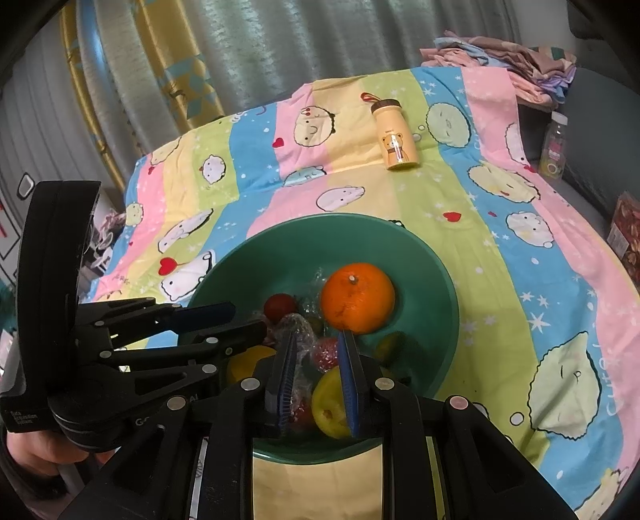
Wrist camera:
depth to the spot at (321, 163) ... 20 inches.
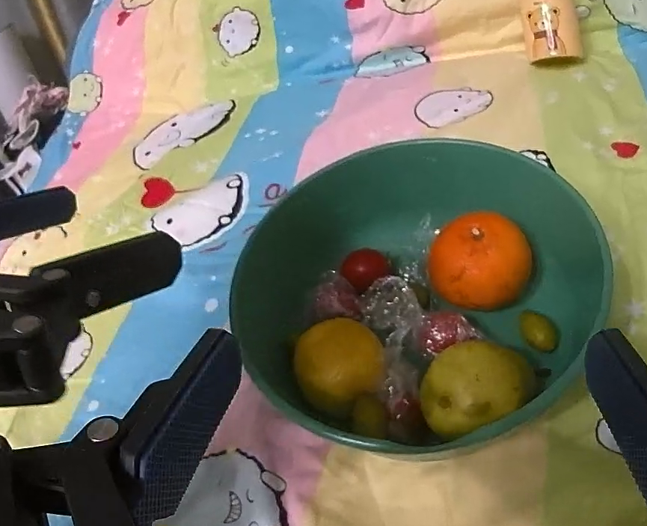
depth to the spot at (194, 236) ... 18 inches.
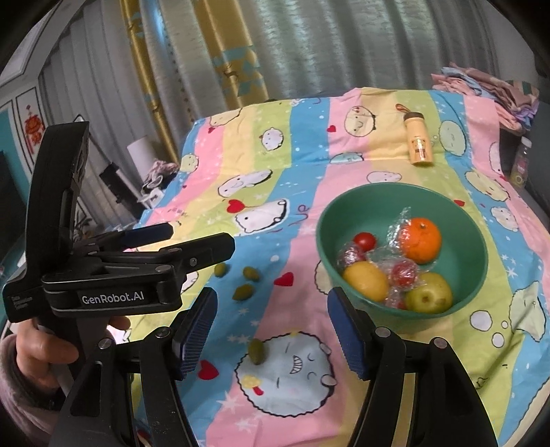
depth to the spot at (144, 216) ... 23 inches.
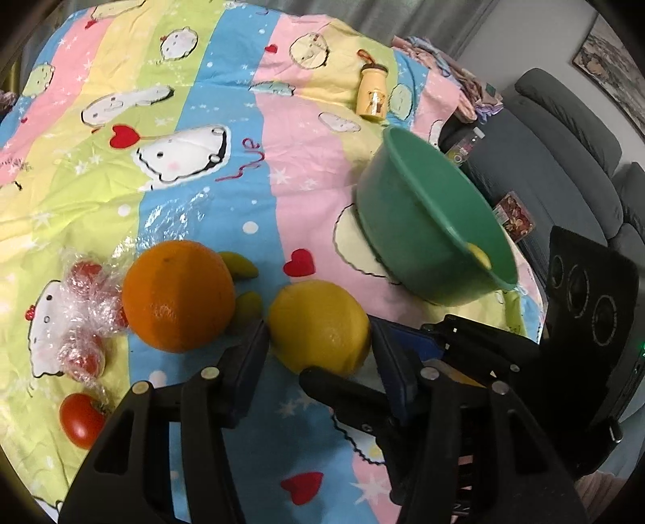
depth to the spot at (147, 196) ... 6 inches.
